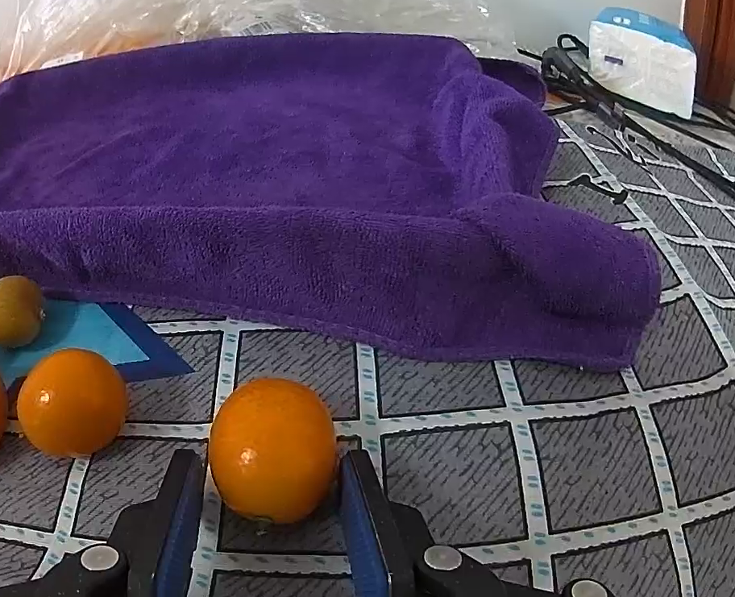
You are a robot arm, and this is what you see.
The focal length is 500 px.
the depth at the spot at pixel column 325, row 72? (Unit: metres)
0.290

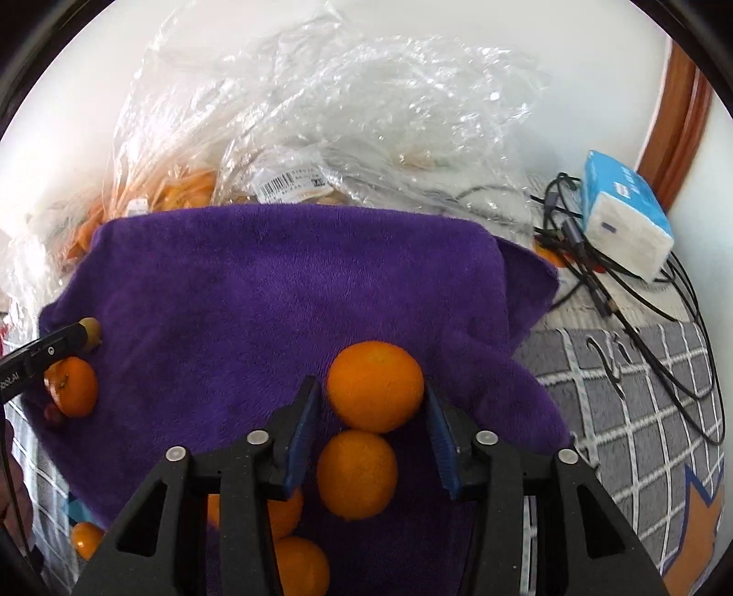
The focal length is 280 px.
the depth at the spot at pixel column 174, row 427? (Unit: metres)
0.116

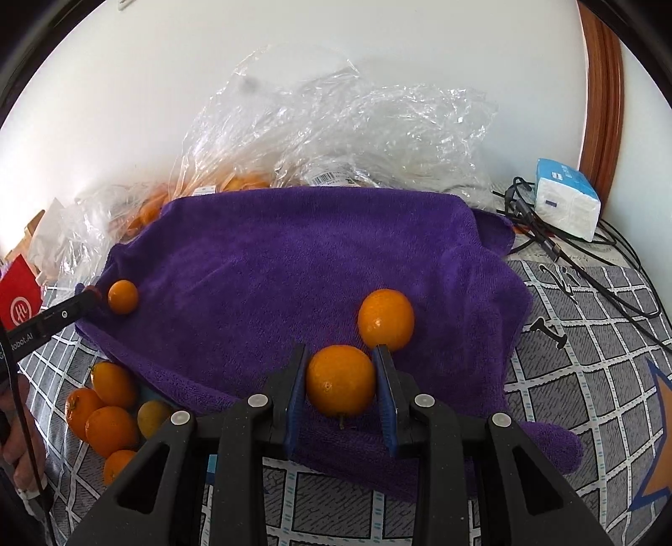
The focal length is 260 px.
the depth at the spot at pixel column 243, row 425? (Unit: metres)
0.063

